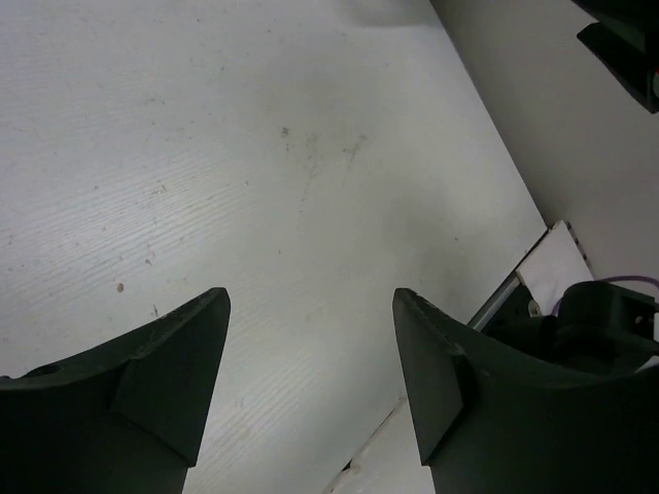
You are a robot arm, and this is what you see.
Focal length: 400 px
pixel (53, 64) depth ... 27.0 centimetres
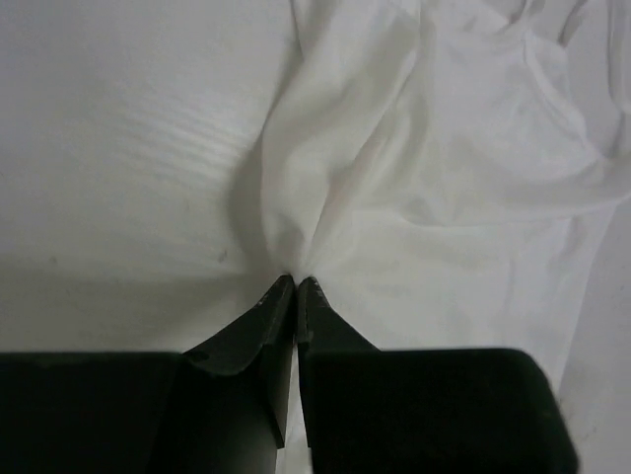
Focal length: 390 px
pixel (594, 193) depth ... 27.3 centimetres
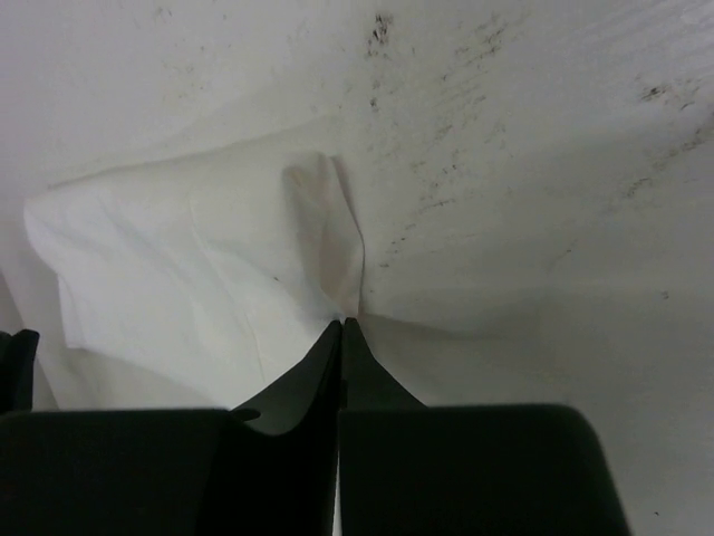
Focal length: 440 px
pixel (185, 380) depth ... 27.4 centimetres
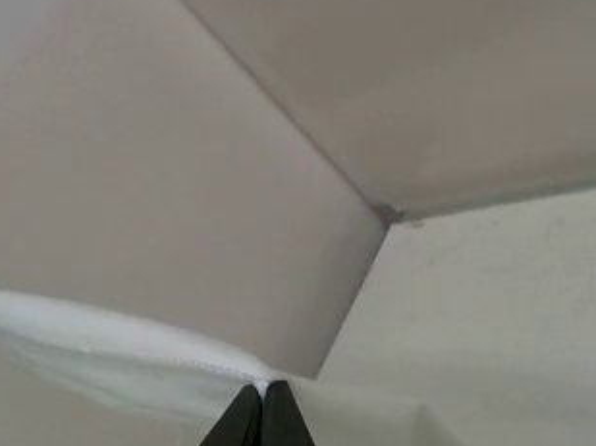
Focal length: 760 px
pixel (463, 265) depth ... 97.4 centimetres
